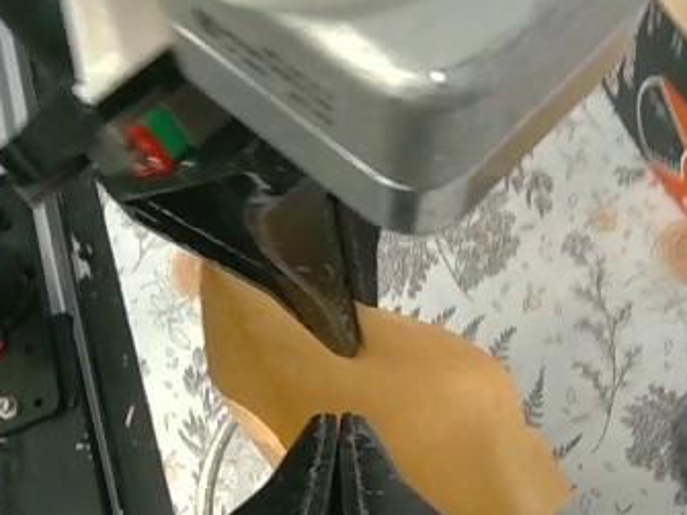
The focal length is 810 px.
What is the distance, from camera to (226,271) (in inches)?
9.21

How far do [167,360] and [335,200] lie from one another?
1.165 feet

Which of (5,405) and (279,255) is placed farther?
(5,405)

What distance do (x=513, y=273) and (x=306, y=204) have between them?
0.332m

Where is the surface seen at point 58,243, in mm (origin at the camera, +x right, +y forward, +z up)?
(-204, 578, 10)

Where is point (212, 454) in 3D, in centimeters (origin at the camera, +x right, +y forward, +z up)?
(-7.9, 47.3, -11.8)

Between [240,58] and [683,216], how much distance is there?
1.432ft

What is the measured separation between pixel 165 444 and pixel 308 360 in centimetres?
28.5

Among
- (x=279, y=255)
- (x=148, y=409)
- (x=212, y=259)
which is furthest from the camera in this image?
(x=148, y=409)

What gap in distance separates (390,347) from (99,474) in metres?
0.329

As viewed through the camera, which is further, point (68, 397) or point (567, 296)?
point (68, 397)

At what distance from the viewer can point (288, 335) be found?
23.2cm

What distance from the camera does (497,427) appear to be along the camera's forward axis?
219 mm

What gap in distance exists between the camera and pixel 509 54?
0.070m

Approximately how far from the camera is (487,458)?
217mm

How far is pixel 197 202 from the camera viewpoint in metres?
0.189

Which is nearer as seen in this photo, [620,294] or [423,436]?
[423,436]

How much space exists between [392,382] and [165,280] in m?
0.337

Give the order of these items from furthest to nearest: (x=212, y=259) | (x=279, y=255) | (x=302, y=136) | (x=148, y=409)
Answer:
(x=148, y=409) → (x=212, y=259) → (x=279, y=255) → (x=302, y=136)

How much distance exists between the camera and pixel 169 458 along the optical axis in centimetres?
47.8

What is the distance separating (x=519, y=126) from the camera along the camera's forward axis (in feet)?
0.275

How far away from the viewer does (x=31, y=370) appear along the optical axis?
0.520 meters

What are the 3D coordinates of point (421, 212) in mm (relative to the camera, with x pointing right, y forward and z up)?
(8, 86, 5)
